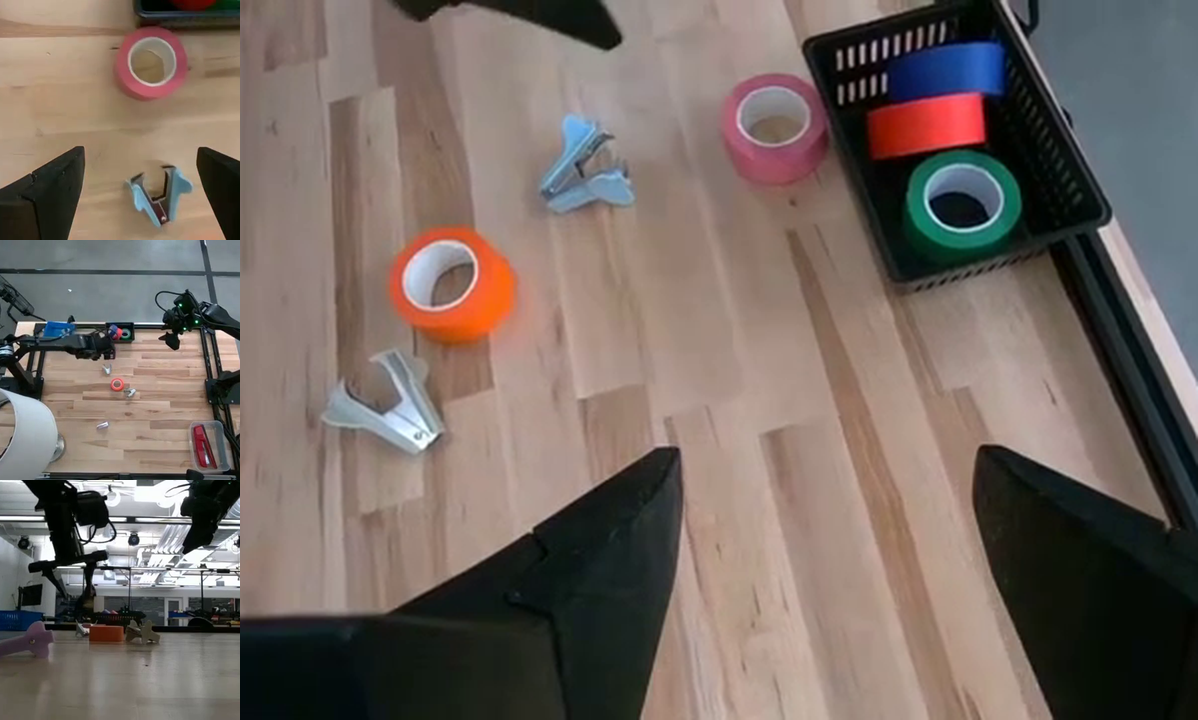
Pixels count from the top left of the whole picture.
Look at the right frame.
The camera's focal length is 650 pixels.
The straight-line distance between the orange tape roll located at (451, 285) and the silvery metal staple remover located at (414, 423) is 0.09 m.
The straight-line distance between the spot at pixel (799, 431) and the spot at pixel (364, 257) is 0.28 m.
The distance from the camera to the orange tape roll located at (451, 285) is 0.39 m.
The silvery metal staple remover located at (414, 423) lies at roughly 0.35 m from the camera.
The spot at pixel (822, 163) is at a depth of 0.39 m.
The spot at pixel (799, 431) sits 0.34 m from the camera.
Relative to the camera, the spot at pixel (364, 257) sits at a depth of 0.41 m.
